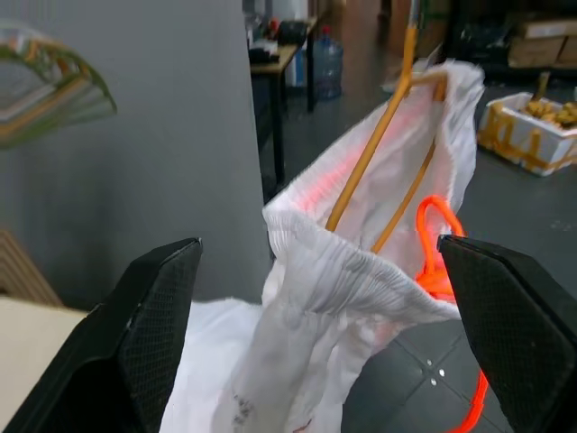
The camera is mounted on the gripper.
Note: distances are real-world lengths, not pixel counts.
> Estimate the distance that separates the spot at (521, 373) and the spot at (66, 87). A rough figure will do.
46cm
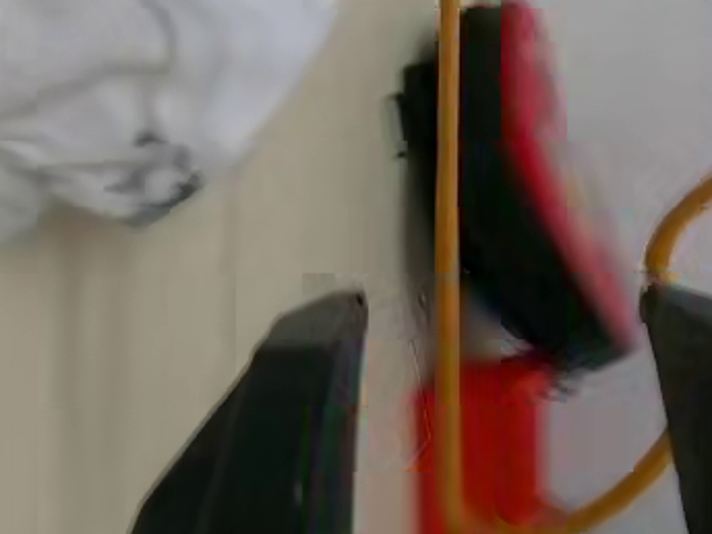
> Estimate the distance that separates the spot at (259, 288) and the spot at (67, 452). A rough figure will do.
12cm
